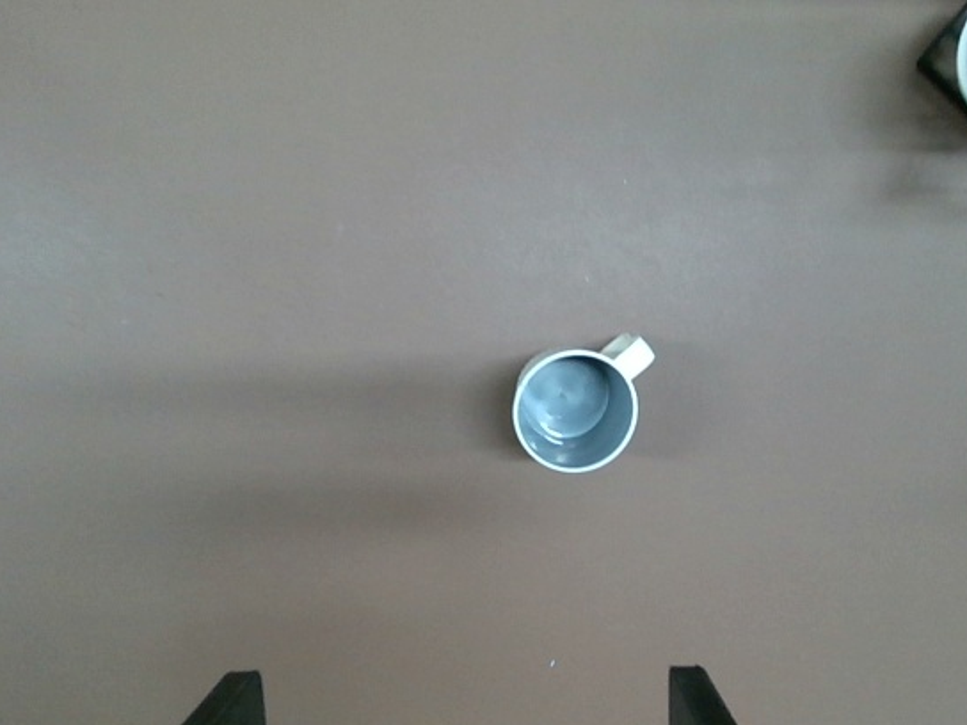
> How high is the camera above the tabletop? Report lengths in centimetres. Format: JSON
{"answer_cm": 55}
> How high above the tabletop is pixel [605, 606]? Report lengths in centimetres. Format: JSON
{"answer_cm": 0}
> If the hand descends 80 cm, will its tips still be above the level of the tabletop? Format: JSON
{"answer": false}
